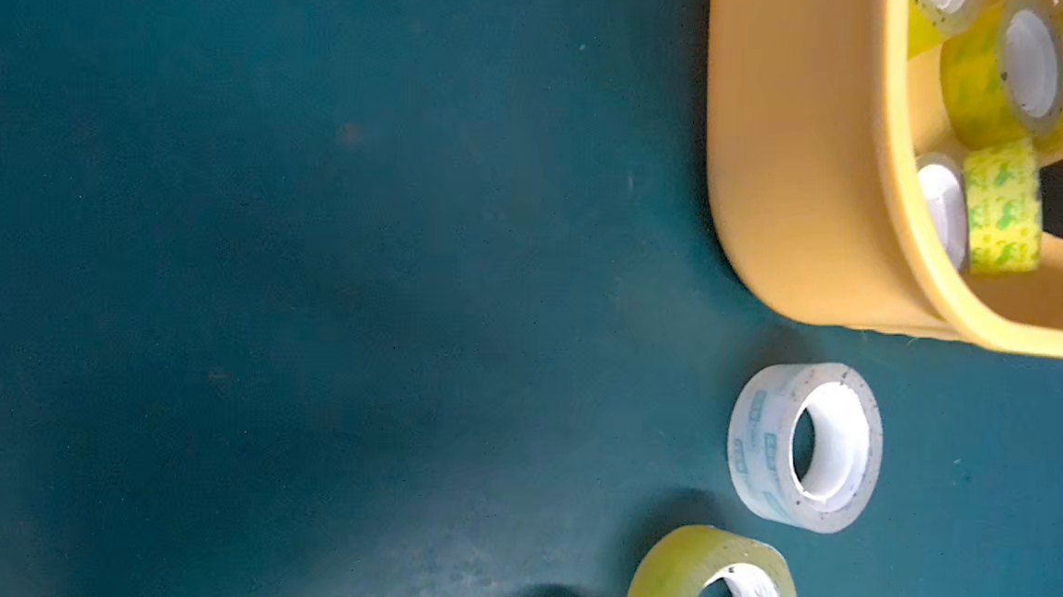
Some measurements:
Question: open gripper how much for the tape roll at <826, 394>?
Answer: About 4.7 cm across.

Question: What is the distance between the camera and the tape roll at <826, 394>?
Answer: Looks like 18.2 cm.

